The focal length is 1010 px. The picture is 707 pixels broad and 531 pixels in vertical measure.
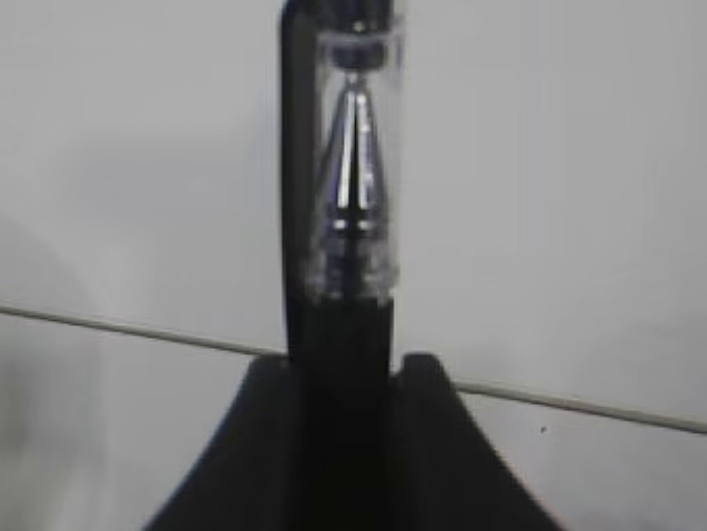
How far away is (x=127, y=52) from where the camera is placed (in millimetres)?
415

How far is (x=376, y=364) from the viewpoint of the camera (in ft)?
0.364

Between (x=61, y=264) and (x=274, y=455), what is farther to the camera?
(x=61, y=264)

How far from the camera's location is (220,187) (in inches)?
14.87

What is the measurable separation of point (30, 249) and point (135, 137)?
0.194 feet

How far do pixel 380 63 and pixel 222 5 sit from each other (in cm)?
34.4

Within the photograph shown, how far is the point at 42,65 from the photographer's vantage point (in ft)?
1.356

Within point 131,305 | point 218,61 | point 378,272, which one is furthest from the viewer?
point 218,61

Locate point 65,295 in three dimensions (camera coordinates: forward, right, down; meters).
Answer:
(0.357, -0.100, 0.010)

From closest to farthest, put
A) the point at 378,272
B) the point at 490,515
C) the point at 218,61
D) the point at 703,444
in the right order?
the point at 490,515
the point at 378,272
the point at 703,444
the point at 218,61

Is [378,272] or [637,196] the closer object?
[378,272]

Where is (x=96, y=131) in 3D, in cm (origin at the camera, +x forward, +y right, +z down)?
(39.4, -10.0, -5.2)

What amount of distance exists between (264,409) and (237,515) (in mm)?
18

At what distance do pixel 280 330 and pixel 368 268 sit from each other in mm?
241

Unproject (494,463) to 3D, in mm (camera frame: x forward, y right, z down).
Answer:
(94, 13, 18)

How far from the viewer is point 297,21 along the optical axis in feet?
0.326

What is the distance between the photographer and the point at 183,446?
0.325 meters

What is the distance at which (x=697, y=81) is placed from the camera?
0.393 meters

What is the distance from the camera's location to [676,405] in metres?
0.326

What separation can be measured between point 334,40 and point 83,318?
272 millimetres

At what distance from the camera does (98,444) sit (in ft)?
1.073

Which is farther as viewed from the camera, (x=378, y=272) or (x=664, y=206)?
(x=664, y=206)

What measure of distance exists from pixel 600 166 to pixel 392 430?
293mm
